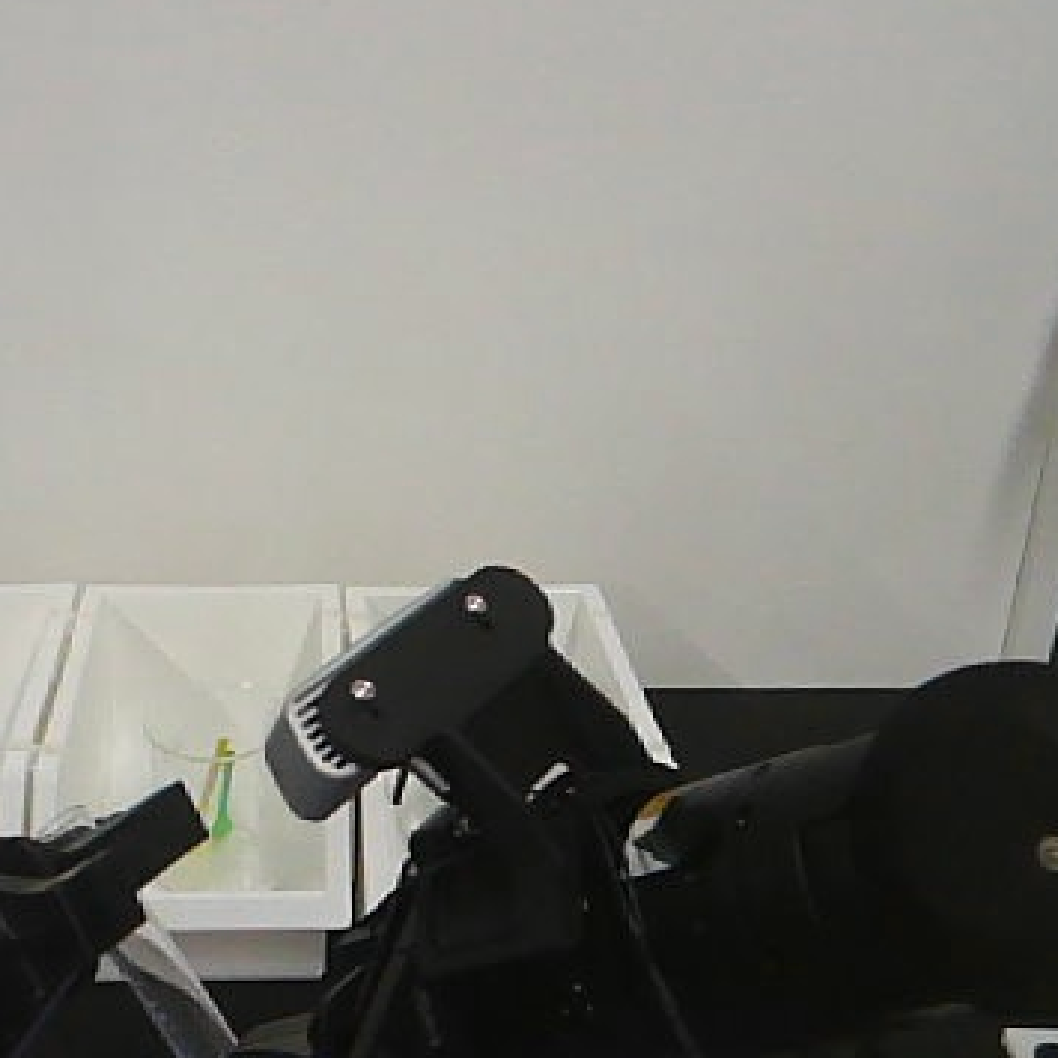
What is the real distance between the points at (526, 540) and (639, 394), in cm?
11.8
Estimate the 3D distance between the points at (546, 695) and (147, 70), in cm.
58.1
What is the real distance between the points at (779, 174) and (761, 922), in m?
0.67
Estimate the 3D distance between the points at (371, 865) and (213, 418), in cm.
31.8
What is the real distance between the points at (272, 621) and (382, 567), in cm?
9.8
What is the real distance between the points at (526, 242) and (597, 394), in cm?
10.6
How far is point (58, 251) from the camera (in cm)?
86.1
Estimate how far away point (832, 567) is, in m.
0.96
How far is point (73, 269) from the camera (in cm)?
86.5
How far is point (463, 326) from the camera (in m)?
0.88
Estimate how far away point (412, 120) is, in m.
0.83
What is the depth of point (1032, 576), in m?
0.95
